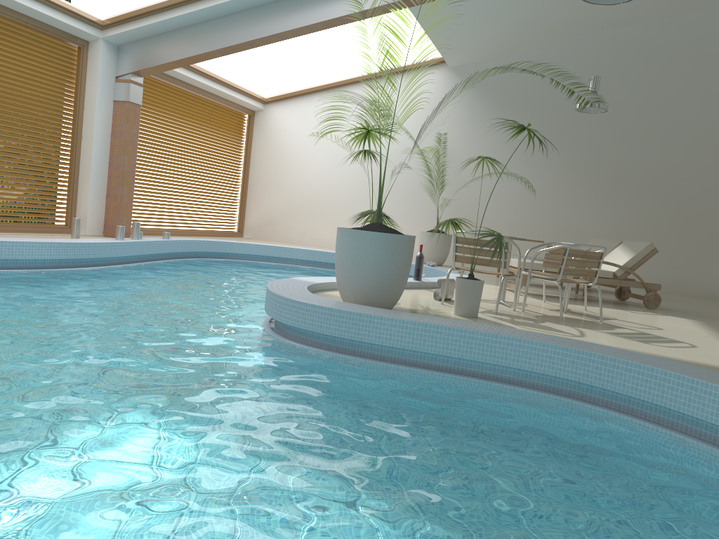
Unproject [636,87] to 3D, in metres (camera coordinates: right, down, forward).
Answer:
(5.36, -3.53, 12.05)

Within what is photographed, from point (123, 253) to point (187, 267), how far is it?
0.99m

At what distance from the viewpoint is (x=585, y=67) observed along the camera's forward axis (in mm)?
12326

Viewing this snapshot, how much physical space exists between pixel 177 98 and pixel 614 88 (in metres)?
8.57

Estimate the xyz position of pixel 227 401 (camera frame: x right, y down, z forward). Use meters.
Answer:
(-0.66, 0.67, 3.14)

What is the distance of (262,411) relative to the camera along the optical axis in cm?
304

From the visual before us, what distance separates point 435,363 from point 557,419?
1066mm

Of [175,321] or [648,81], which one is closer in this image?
[175,321]

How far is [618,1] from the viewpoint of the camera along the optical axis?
5.59 meters

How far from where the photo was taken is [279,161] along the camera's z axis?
47.7ft

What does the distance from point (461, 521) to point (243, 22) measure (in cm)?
863

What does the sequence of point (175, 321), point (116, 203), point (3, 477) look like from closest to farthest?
1. point (3, 477)
2. point (175, 321)
3. point (116, 203)

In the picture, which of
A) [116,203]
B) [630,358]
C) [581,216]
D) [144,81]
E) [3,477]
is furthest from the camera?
[581,216]

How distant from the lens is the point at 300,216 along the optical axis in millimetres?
14438

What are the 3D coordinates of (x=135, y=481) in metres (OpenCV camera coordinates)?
(-0.77, 0.73, 2.15)

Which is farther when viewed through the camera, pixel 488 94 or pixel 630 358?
pixel 488 94

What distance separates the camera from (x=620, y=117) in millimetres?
12155

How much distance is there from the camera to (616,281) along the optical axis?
8060 mm

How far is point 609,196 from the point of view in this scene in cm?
1228

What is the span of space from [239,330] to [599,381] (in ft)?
8.85

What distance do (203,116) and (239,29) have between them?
14.1 ft

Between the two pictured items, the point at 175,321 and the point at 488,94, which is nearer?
the point at 175,321

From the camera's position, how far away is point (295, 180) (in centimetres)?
1443
